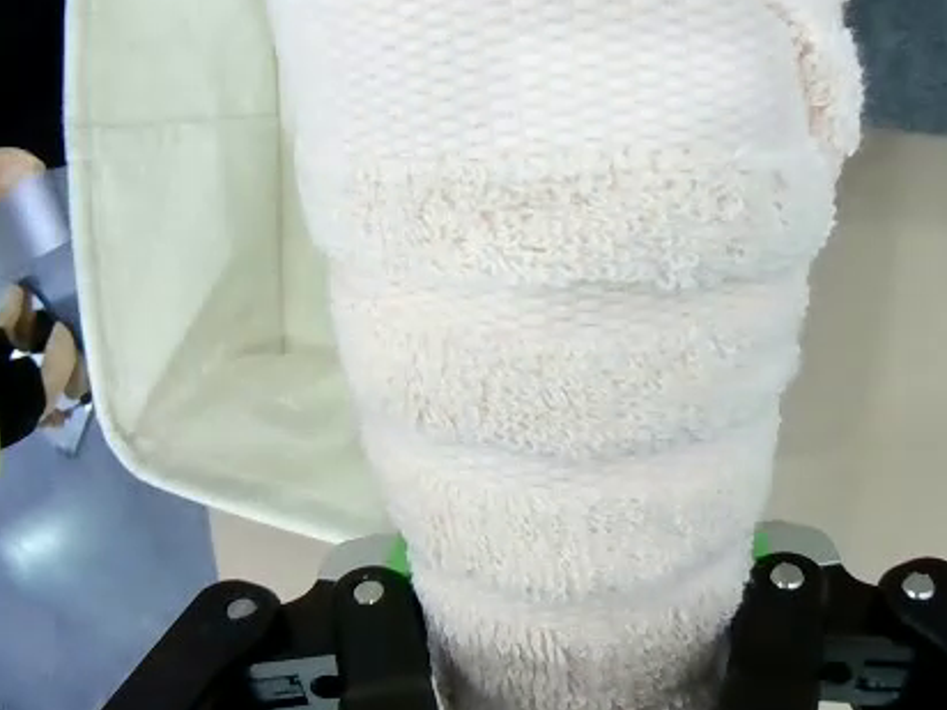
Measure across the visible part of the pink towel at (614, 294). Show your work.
Actual size ~ 5.3 cm
Edge pixels: (337, 329), (809, 270)
Apparent size = sqrt((809 - 337)**2 + (329 - 270)**2) = 476 px
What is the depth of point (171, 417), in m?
0.334
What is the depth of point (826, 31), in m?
0.081
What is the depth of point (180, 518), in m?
1.738
